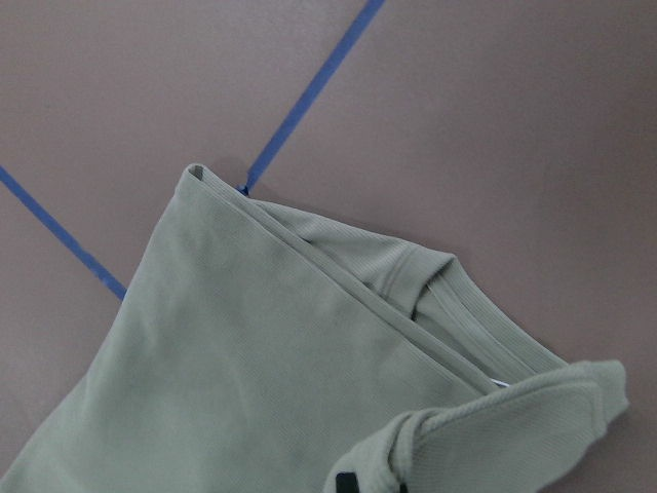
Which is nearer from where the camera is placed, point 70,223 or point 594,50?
point 594,50

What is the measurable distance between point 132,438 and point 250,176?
220 millimetres

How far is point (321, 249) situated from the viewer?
32.2 centimetres

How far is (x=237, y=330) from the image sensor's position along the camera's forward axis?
13.29 inches

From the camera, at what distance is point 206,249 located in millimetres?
342

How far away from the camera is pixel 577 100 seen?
28.1 cm

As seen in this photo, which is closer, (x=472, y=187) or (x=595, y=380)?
(x=595, y=380)

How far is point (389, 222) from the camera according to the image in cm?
31.0

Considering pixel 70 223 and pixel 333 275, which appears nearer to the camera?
pixel 333 275

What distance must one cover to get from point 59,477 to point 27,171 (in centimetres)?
25.2

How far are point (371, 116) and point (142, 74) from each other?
184 millimetres

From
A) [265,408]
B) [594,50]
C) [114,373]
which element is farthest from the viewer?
[114,373]

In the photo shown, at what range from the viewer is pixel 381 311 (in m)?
0.310

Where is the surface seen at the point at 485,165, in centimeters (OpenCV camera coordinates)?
(9.6, -4.9, 29.5)

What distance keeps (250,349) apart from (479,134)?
0.211 m

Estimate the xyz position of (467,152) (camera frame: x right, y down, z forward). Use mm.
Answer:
(86, -58, 298)

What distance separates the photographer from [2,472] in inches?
15.76

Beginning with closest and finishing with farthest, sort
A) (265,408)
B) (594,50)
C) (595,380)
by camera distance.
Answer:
1. (595,380)
2. (594,50)
3. (265,408)

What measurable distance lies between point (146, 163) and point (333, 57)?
16.2 centimetres

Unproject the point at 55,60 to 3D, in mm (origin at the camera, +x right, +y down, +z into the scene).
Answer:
(-225, -152, 389)

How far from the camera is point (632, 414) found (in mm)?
270

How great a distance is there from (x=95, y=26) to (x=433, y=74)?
0.270 meters

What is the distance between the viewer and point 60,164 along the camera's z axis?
0.386 m
